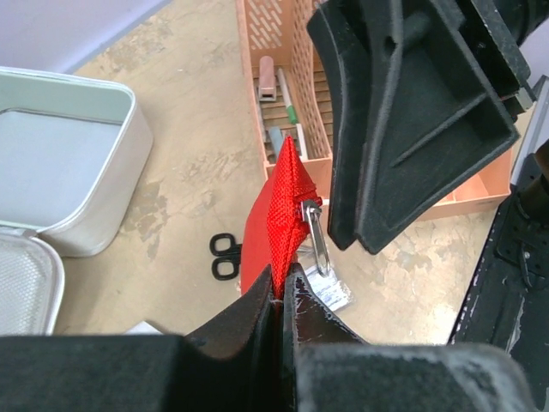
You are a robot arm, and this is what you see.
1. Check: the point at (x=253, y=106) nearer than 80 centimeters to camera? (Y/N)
Y
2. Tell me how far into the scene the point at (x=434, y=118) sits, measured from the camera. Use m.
Roughly 0.149 meters.
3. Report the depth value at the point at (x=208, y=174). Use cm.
The depth is 54.2 centimeters.
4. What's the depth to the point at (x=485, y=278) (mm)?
Estimated at 452 millimeters.
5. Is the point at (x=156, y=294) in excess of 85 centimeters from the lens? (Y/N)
N
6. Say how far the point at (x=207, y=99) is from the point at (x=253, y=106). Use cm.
I get 14.9 centimeters.
